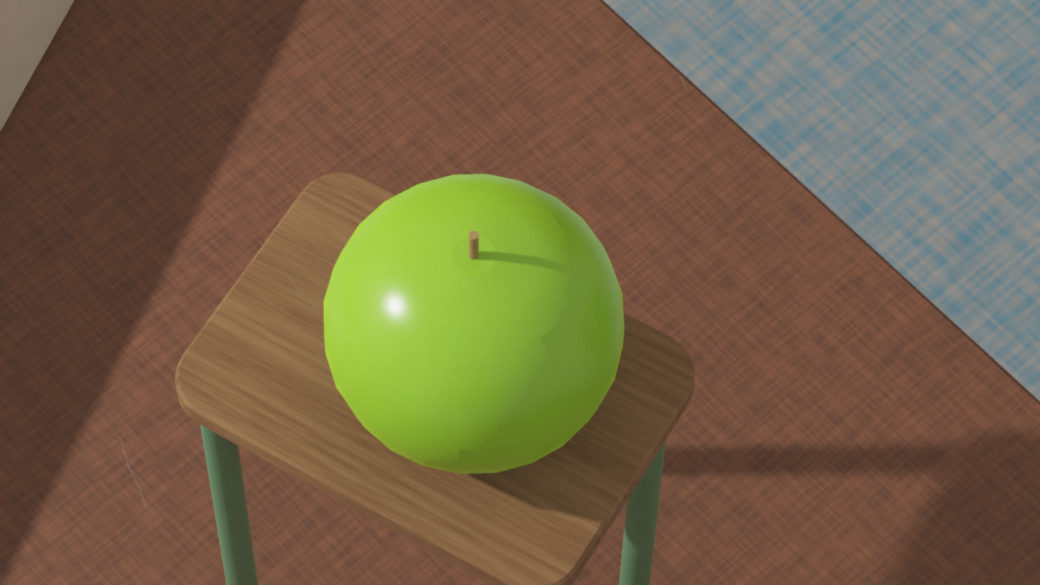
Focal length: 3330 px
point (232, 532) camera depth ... 94 centimetres.
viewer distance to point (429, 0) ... 113 centimetres.
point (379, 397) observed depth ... 82 centimetres.
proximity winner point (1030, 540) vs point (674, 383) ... Point (674, 383).
